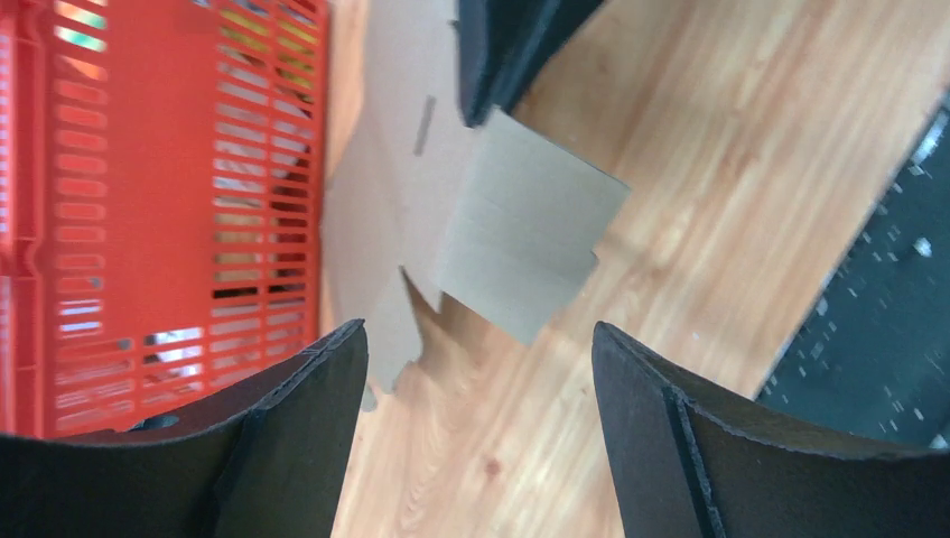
Operator: Would you need to subtract from the red basket seen at <163, 98>'s x-coordinate to reach the centre's x?
Robot: no
Operator: Suppose the red basket seen at <163, 98> gets nudged to the right in the picture; would it end up more centred?
Robot: yes
